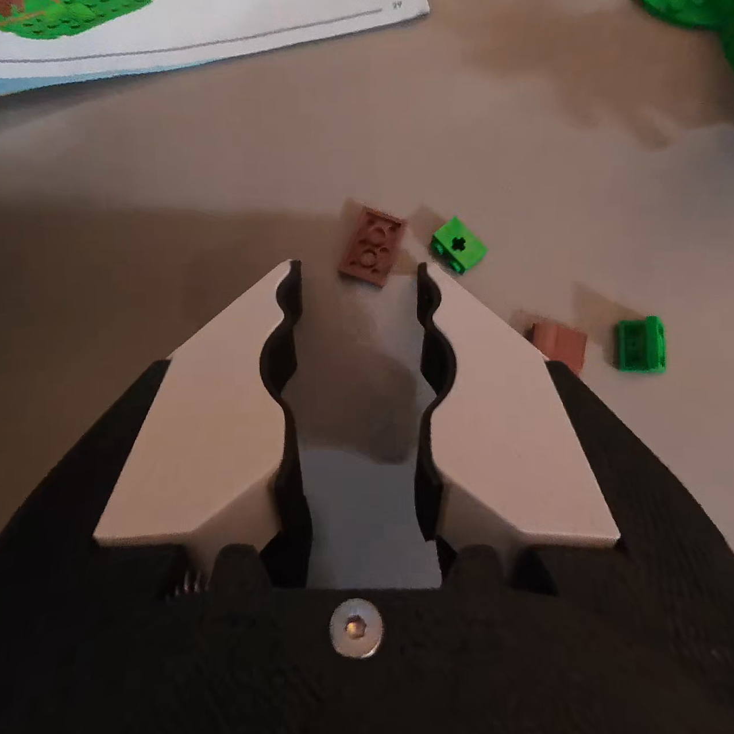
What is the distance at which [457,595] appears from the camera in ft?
0.188

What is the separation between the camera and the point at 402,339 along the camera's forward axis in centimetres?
15.3

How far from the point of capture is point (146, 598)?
60 mm

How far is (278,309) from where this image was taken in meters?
0.108

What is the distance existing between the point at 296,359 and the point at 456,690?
112 mm

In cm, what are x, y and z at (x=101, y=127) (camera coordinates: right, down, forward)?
(-9.9, -9.1, 16.0)

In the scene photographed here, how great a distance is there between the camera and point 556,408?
8.5 cm

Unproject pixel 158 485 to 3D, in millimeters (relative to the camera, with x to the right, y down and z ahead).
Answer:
(-32, 17, 72)

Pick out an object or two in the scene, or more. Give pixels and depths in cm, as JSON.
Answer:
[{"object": "brown plate", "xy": [370, 246], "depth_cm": 15.3}, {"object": "table", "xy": [227, 174], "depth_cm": 15.8}]

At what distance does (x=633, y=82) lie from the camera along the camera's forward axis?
156mm

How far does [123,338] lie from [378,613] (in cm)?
13.5

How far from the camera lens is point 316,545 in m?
0.150

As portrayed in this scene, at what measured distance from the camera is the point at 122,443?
79 mm
